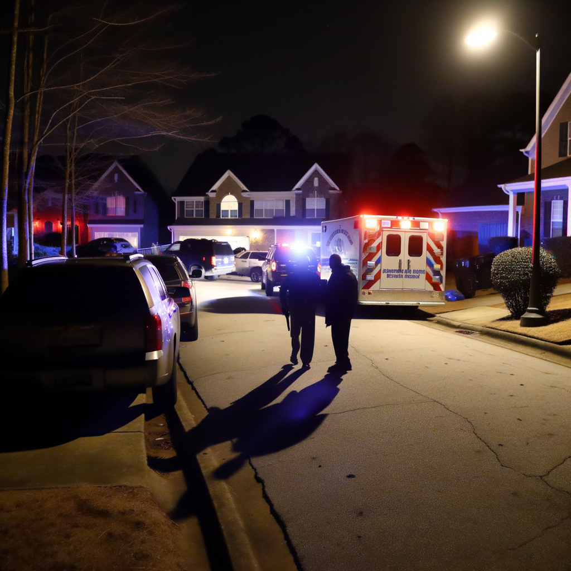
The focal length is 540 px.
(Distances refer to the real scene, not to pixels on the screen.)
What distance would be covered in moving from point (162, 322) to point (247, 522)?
2.50 m

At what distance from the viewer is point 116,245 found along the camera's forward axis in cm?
3912

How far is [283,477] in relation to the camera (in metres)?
4.61

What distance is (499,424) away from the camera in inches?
229

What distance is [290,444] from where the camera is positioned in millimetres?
5348

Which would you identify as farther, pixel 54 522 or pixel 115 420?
pixel 115 420

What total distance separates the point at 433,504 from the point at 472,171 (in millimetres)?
57149

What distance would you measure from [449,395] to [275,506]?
11.6 ft

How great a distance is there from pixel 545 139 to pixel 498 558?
26274 millimetres

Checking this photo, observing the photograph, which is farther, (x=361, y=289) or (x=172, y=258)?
(x=361, y=289)

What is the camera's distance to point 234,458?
5.04 meters

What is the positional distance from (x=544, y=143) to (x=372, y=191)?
113ft

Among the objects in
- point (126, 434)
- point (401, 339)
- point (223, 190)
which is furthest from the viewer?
point (223, 190)

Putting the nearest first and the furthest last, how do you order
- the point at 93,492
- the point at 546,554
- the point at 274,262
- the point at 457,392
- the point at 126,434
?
the point at 546,554 → the point at 93,492 → the point at 126,434 → the point at 457,392 → the point at 274,262

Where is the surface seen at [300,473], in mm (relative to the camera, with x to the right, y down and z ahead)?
(127, 1618, 4660)

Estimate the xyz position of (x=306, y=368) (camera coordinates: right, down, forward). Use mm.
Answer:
(336, 1303, 8477)

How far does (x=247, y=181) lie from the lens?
45.5 metres

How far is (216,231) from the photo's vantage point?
146 ft

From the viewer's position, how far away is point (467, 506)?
158 inches

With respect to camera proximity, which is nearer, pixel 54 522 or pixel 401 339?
pixel 54 522

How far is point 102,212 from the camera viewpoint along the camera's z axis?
47.5m

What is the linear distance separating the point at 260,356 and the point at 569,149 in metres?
21.0

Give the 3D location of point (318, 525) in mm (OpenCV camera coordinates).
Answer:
(229, 1682, 3799)
